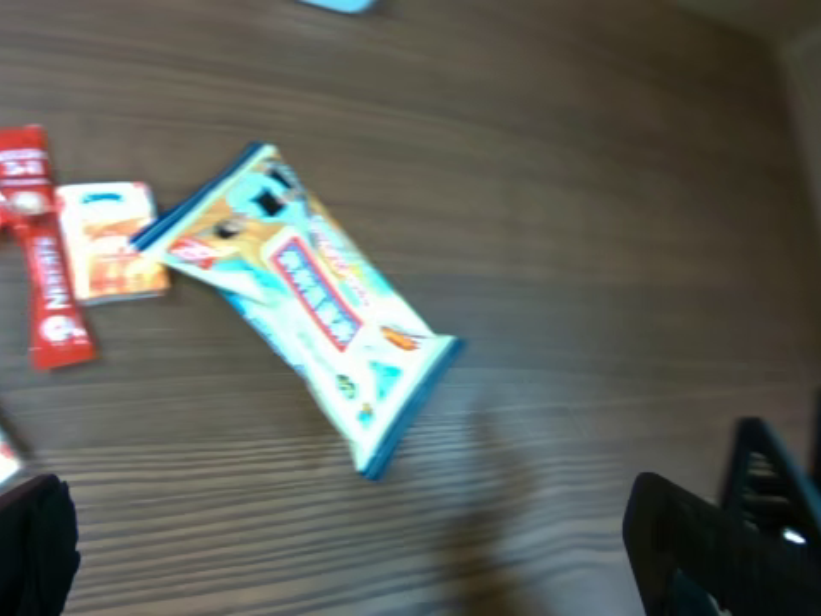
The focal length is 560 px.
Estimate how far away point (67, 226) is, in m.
0.337
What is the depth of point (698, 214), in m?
0.664
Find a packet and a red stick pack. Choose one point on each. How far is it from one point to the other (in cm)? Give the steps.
Packet: at (252, 236), depth ≈ 36.1 cm
Red stick pack: at (16, 148), depth ≈ 34.8 cm
Offset across the image ≈ 15.8 cm
Depth offset = 36.1 - 34.8 = 1.3 cm
Straight-line distance = √(offset across the image² + depth offset²) = √(15.8² + 1.3²) = 15.9 cm
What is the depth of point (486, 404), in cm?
47.5
